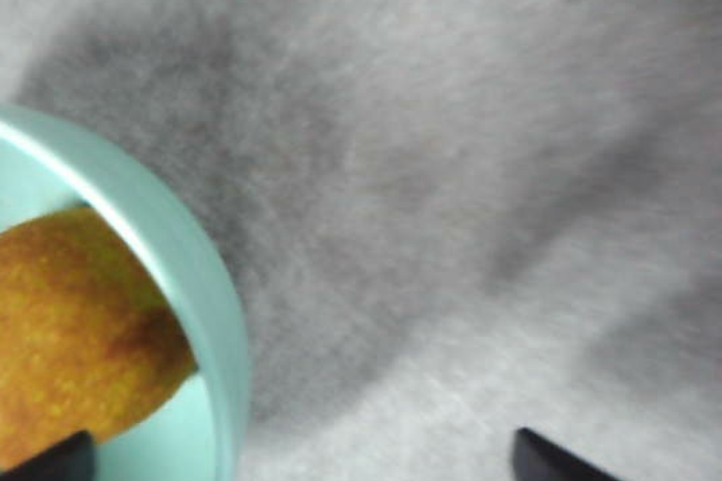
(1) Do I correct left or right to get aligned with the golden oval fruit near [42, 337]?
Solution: left
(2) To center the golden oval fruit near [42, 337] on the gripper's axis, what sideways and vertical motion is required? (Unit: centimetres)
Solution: 5.4 to the left, 2.0 up
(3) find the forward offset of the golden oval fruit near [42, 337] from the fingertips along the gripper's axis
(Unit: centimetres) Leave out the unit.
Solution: 1.0
